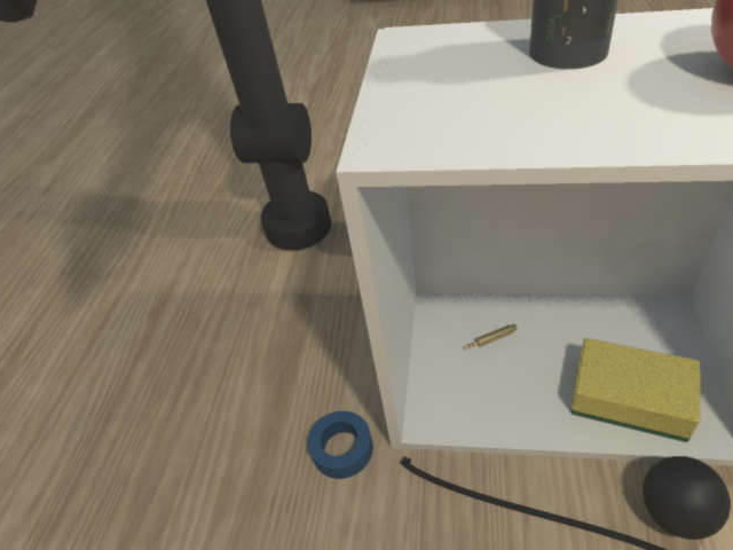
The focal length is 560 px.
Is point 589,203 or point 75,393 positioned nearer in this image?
point 589,203

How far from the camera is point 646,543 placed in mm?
405

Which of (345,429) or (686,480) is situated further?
(345,429)

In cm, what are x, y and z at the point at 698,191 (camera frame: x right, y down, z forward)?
(28.0, -7.0, 46.6)

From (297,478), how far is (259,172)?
47.6cm

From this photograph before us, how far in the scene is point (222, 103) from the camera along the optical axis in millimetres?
986

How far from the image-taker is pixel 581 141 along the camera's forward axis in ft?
0.921

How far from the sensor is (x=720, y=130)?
0.895 ft

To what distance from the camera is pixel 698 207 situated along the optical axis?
1.566 feet

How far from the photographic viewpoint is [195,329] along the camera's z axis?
621mm

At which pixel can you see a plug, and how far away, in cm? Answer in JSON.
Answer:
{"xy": [493, 336], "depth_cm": 53.9}

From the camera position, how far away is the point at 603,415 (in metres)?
0.463

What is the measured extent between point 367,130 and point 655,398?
1.044ft

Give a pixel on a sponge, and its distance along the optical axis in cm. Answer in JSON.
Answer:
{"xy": [638, 390], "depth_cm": 44.9}

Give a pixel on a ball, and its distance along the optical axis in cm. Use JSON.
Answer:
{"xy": [686, 497], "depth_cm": 37.8}

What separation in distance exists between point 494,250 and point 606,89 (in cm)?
24.6

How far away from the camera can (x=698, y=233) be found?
0.496 m

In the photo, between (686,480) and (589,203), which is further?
(589,203)

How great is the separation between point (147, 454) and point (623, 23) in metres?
0.517

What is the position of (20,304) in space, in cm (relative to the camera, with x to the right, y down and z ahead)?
(-41.0, 3.4, 68.6)
